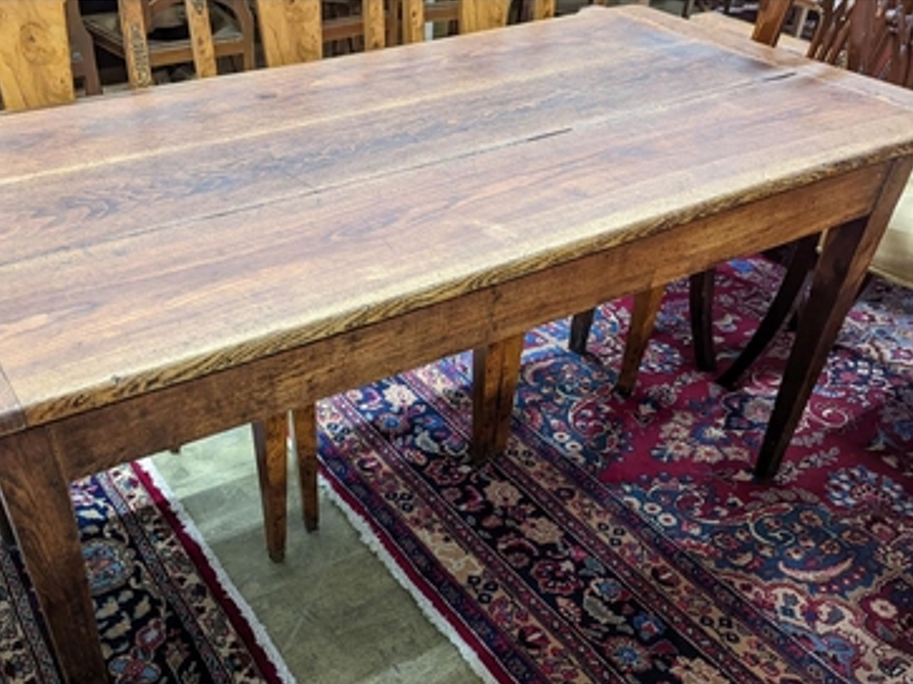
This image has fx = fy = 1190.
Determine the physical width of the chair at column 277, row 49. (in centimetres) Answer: 45.9 cm
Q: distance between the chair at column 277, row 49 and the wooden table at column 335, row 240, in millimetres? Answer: 765 mm
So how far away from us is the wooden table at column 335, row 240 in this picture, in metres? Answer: 1.568 m
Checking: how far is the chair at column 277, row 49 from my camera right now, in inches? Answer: 85.2 in
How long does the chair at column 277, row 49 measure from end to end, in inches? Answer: 39.3 in
